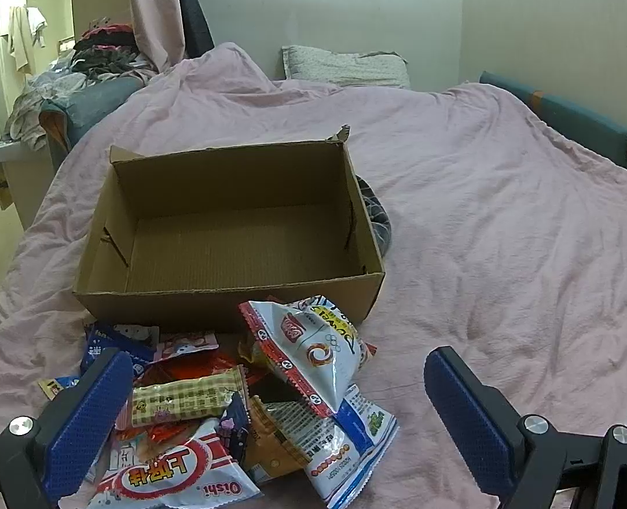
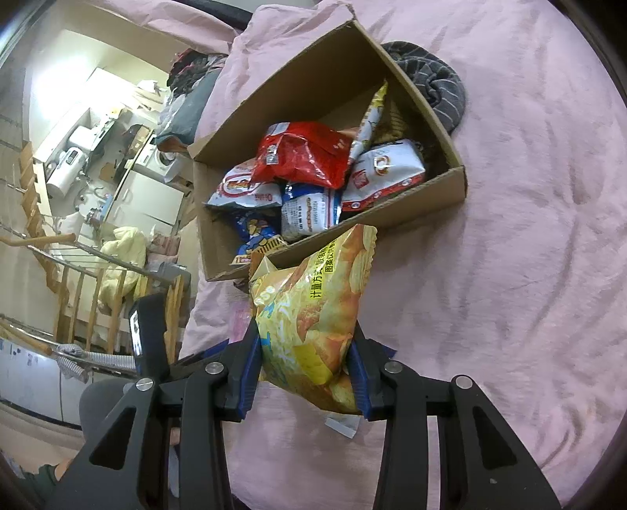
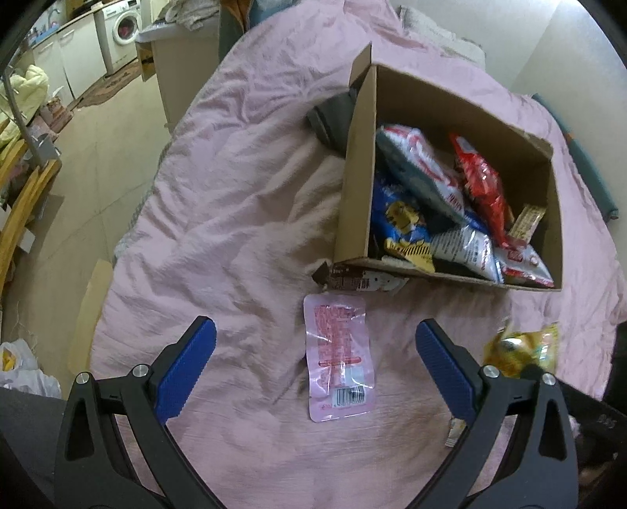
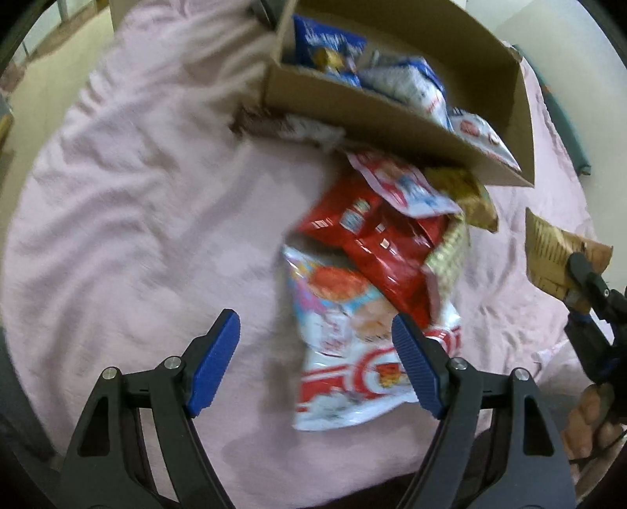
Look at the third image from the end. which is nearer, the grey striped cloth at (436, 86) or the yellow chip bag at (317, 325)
yellow chip bag
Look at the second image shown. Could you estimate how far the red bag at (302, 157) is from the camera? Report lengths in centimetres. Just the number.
21.1
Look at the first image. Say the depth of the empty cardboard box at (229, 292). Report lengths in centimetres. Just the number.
28.4
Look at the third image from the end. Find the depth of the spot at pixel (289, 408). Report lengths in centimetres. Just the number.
22.8
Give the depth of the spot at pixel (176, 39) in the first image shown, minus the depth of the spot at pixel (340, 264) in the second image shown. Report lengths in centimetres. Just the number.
95.2
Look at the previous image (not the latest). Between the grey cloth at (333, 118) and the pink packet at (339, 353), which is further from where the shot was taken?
grey cloth
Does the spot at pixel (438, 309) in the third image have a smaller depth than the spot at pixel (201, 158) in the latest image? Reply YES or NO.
NO.
